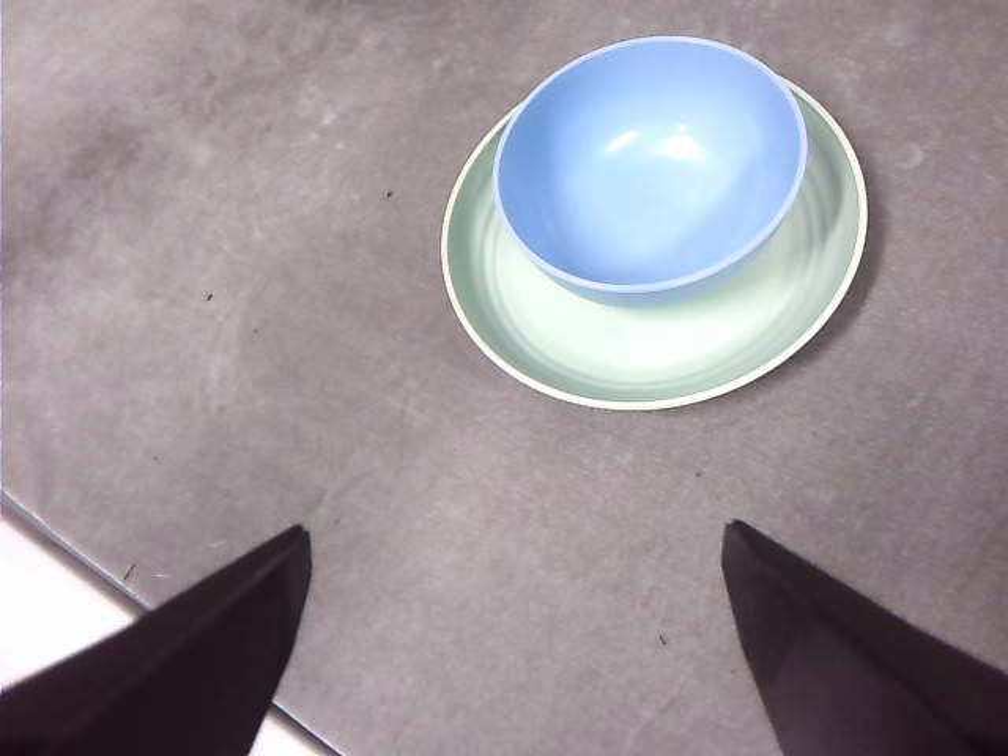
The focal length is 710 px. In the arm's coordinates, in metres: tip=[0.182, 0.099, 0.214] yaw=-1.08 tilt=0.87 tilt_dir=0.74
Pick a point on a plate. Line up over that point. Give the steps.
Plate: at (681, 347)
Spot straight below the gripper: (651, 654)
Error right in the image ≈ 0.026 m
Error up in the image ≈ 0.133 m
Image right, in the arm's axes = (cos(yaw), sin(yaw)) = (cos(-1.08), sin(-1.08)) = (0.471, -0.882)
Image up, in the arm's axes = (-sin(yaw), cos(yaw)) = (0.882, 0.471)
Move = error right * image right + error up * image up = 0.026 * (0.471, -0.882) + 0.133 * (0.882, 0.471) = (0.130, 0.040) m
Target = tip + move = (0.182, 0.099) + (0.130, 0.040) = (0.312, 0.139) m
Length of the move = sqrt(0.130^2 + 0.040^2) = 0.136 m
Lined up to begin with (within 0.02 m)? 0.136 >= 0.02, so no
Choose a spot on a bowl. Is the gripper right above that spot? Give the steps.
Bowl: at (649, 166)
Spot straight below the gripper: (651, 654)
Error right in the image ≈ 0.020 m
Error up in the image ≈ 0.241 m
Image right, in the arm's axes = (cos(yaw), sin(yaw)) = (cos(-1.08), sin(-1.08)) = (0.471, -0.882)
Image up, in the arm's axes = (-sin(yaw), cos(yaw)) = (0.882, 0.471)
Move = error right * image right + error up * image up = 0.020 * (0.471, -0.882) + 0.241 * (0.882, 0.471) = (0.222, 0.096) m
Target = tip + move = (0.182, 0.099) + (0.222, 0.096) = (0.404, 0.195) m
Length of the move = sqrt(0.222^2 + 0.096^2) = 0.242 m
Lined up (within 0.02 m)? 0.242 >= 0.02, so no
